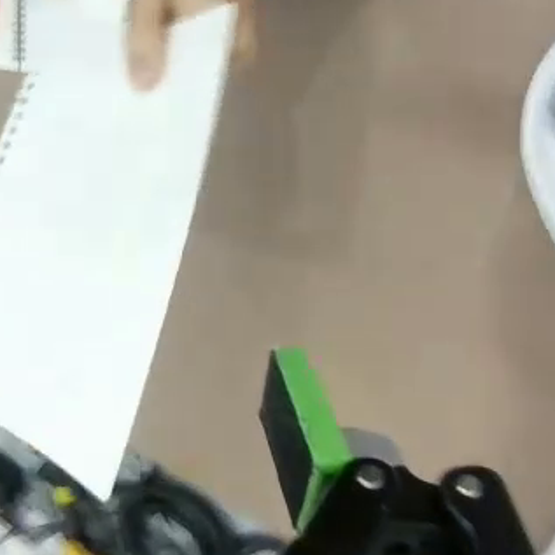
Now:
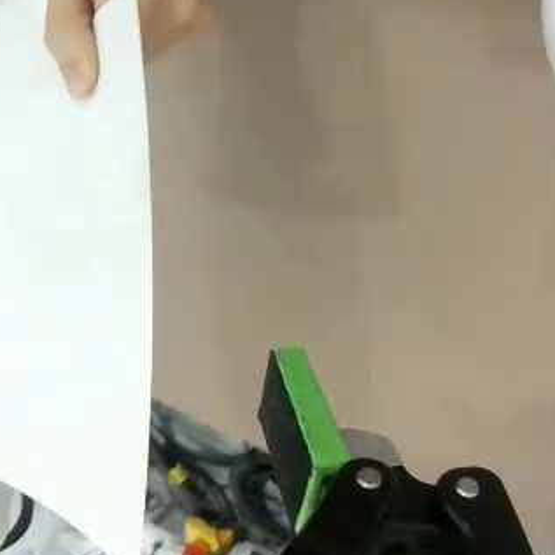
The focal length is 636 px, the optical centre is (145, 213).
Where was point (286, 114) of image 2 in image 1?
[277, 160]
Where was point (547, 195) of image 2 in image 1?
[484, 266]
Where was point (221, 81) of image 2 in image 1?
[226, 120]
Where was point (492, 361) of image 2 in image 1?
[409, 405]
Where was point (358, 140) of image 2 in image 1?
[334, 193]
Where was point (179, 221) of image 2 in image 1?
hidden
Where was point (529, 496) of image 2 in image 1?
hidden
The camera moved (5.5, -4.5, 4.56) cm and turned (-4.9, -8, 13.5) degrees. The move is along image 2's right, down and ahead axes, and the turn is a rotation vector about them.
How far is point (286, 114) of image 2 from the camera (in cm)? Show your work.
Same point in image 1: (277, 160)
Lens distortion: small
With the camera's turn undone = (277, 160) rotated by (4.9, 8, -13.5) degrees = (351, 60)
Shift in x = 351 − 286 = 65 px
Pixels from centre = 351 − 145 = 206 px
Depth = (focal length × move right − pixels from centre × move ahead) ÷ shift = (636 × 5.5 − 206 × 4.56) ÷ 65 = (3498 − 939.36) ÷ 65 = 2558.64 ÷ 65 = 39.4 cm
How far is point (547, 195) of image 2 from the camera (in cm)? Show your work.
Same point in image 1: (484, 266)
Lens distortion: too large to triangulate
Estimated depth ≈ 29.4 cm
